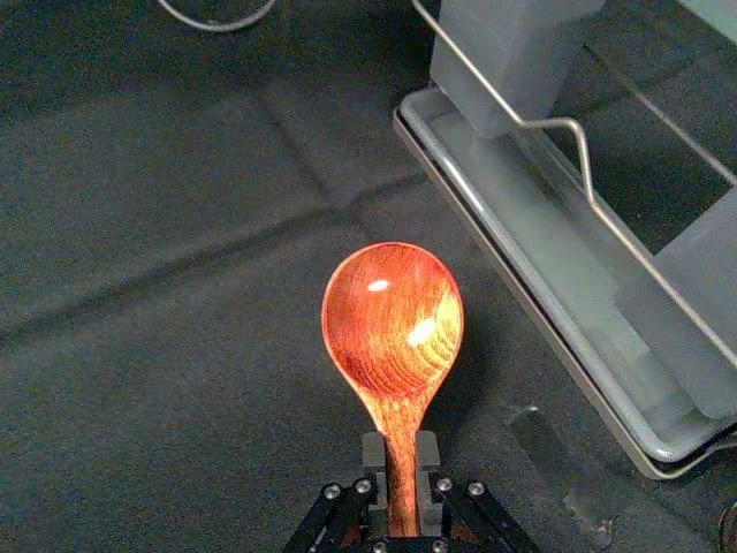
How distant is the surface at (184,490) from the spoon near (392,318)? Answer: Best guess: 4.7 inches.
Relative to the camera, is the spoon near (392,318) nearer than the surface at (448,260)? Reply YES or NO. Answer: YES.
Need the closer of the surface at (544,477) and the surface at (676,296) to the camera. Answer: Looks like the surface at (676,296).
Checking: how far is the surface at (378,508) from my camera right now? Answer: I'd estimate 5.2 inches.
